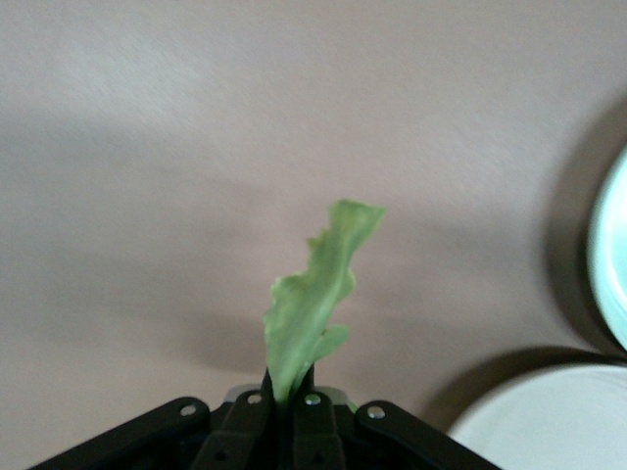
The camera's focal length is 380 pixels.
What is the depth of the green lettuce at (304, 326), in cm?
13.3
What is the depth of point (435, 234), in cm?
23.6
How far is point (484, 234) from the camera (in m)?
0.236
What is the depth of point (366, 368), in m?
0.256
